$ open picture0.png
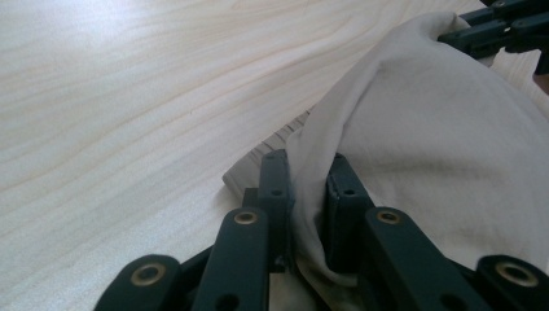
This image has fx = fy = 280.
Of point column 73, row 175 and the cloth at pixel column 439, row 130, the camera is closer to point column 73, row 175.
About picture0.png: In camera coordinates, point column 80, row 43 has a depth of 155 mm.
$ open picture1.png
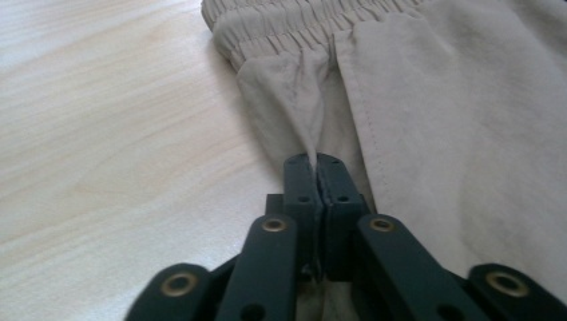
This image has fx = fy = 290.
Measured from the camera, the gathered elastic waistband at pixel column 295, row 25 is 144 mm away.
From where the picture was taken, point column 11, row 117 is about 121 mm away.
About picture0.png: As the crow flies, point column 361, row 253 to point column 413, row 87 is 122 mm.
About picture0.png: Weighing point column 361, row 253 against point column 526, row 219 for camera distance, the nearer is point column 361, row 253.
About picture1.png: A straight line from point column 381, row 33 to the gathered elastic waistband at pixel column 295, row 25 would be 46 mm long.
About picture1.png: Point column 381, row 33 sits 151 mm from the camera.
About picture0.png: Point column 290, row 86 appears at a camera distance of 194 mm.
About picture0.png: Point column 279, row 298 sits 99 mm from the camera.
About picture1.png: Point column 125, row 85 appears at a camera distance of 133 mm.
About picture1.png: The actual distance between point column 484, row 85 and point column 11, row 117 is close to 214 mm.
